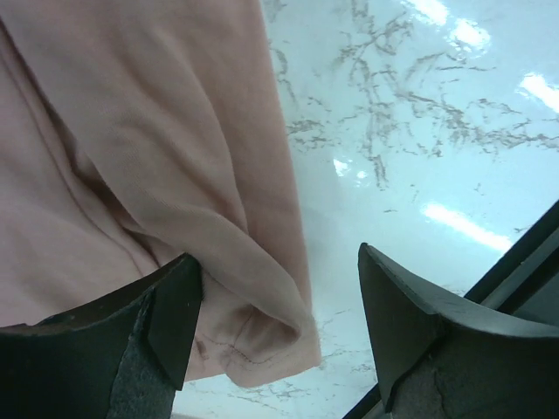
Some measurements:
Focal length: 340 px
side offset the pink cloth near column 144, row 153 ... left by 5.3cm
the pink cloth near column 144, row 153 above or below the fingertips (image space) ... above
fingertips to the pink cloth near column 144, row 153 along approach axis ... 2.2cm
